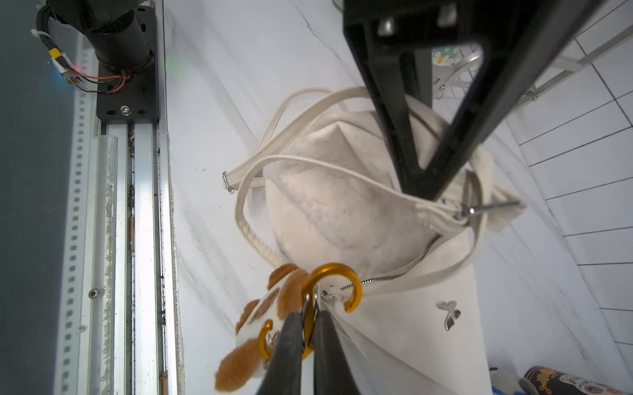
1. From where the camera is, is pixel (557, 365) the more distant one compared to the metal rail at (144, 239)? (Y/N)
Y
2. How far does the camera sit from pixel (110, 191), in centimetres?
~28 cm
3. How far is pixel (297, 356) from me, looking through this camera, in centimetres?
~7 cm
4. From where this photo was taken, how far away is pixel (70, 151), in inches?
~11 in
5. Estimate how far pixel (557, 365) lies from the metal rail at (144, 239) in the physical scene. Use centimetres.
~65 cm
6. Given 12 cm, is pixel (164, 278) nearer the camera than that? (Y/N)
N
